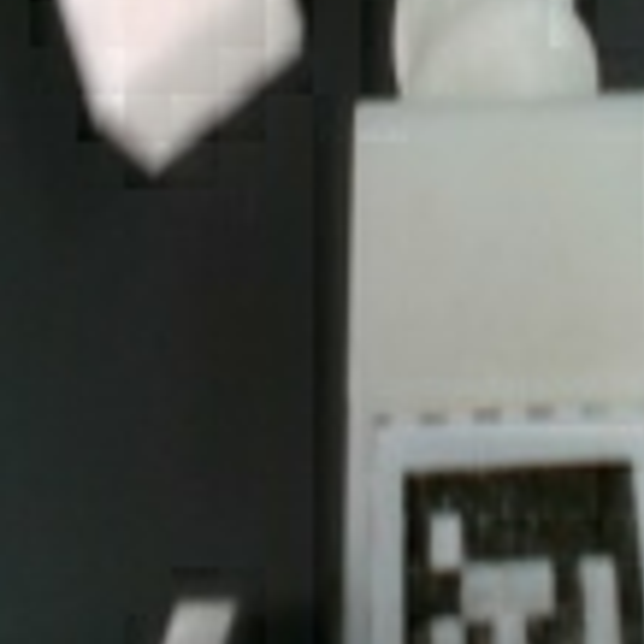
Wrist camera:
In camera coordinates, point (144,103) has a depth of 6.4 inches.
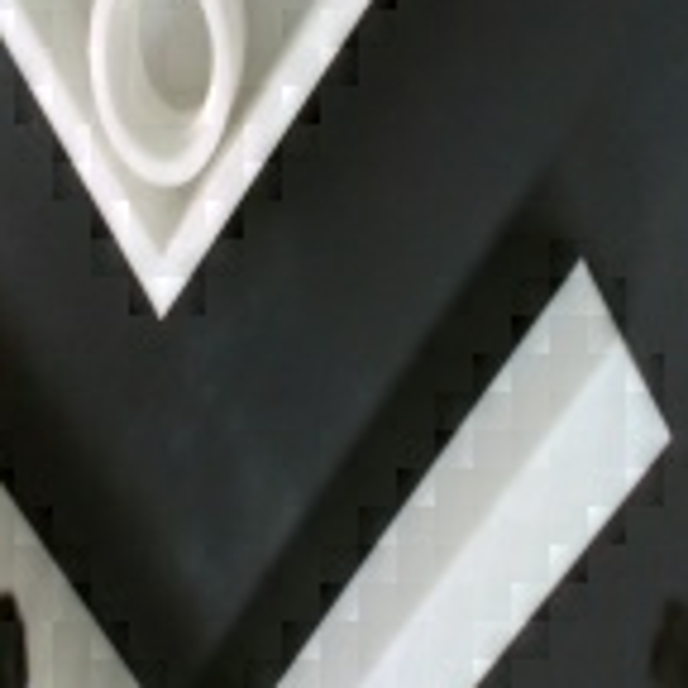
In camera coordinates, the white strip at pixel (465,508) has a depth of 7.9 inches.
